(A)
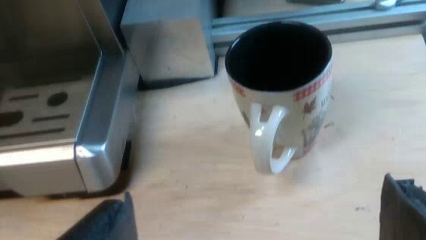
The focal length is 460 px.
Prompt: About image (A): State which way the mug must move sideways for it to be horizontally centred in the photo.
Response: left

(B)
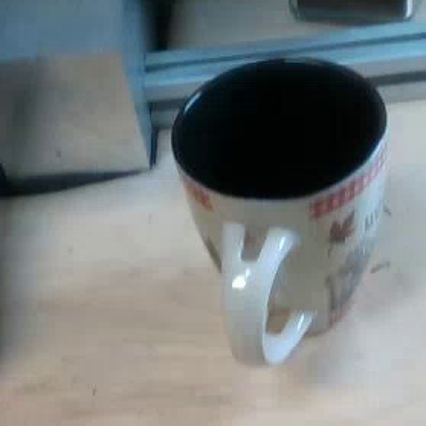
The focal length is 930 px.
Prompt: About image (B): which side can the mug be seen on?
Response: right

